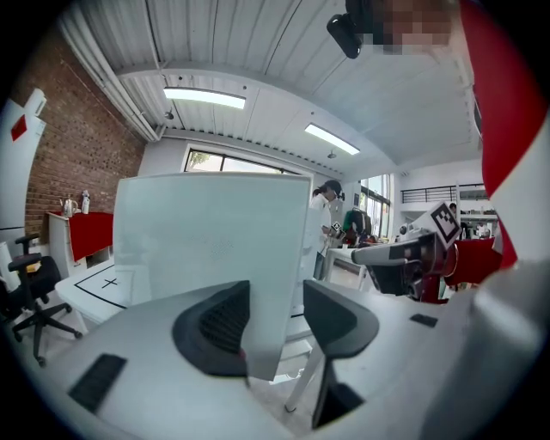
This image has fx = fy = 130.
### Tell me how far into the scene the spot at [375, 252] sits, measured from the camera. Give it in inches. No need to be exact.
Its depth is about 6 inches.

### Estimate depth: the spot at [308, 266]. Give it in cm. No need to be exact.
I'd say 29 centimeters.

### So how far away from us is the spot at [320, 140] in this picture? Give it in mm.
2535 millimeters from the camera.

